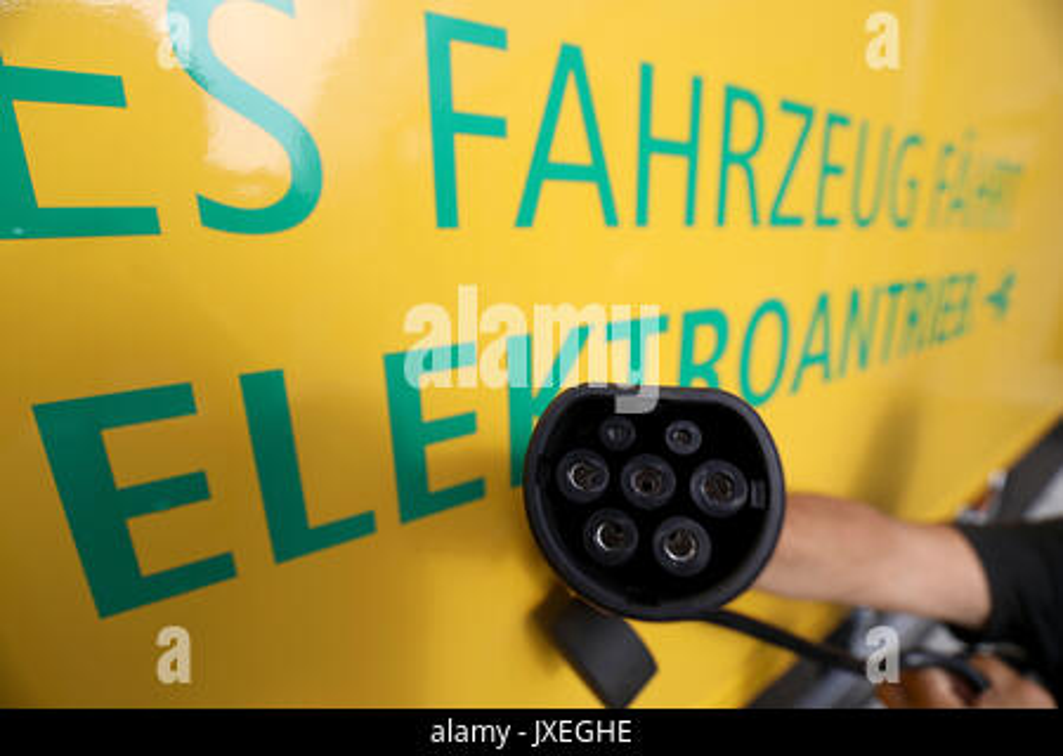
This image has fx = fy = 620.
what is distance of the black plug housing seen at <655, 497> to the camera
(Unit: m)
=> It's roughly 0.164 m from the lens.
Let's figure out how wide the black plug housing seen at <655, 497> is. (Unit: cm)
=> 7.0 cm, roughly.
